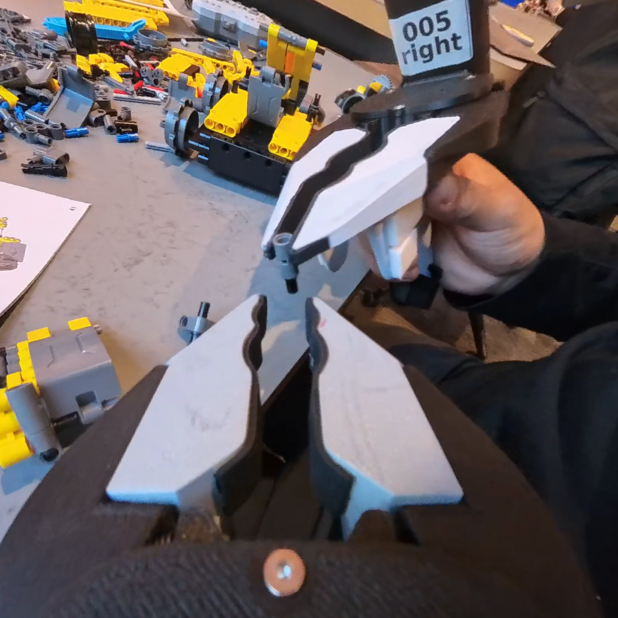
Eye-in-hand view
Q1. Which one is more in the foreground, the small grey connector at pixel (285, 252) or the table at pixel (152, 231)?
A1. the small grey connector

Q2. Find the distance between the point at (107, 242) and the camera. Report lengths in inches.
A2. 7.8 in

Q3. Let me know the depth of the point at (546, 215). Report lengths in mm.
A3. 258 mm

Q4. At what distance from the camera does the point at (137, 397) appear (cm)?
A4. 8.1 cm

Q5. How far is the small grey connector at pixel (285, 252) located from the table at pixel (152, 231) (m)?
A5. 0.129 m

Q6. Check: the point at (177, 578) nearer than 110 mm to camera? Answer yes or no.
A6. yes

